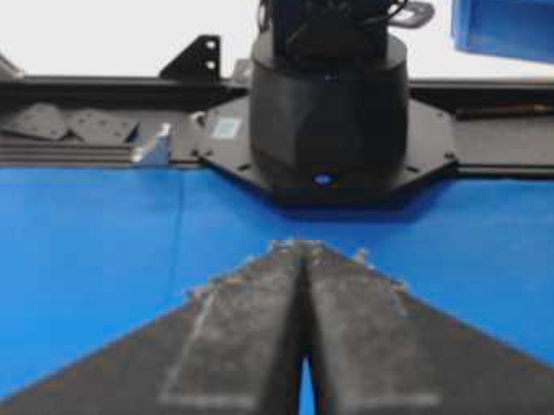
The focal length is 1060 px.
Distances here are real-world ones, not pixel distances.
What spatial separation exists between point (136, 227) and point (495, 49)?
60.4cm

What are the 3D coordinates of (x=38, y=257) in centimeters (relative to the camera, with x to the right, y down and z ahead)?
(-15.7, 3.3, 70.4)

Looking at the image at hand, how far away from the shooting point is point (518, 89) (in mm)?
949

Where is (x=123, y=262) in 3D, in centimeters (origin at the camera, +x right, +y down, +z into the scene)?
(-10.1, 3.6, 69.9)

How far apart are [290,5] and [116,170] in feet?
0.620

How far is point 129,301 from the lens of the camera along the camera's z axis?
2.158 ft

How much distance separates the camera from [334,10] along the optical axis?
742 millimetres

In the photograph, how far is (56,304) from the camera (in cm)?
65.6

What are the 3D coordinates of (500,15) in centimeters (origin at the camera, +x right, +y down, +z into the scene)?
(24.8, -21.3, 117.4)

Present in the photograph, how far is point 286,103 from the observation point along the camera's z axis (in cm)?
77.3

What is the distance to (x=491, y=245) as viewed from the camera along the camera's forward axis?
728 millimetres

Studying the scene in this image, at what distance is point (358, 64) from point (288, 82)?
2.07 inches

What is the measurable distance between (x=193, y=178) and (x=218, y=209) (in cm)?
5.1

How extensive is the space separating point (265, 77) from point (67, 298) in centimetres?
22.6

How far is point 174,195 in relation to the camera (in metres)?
0.783

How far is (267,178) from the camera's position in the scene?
77.9 centimetres

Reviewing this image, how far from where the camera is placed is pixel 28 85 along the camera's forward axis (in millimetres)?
953

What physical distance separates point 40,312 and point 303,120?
24.2cm
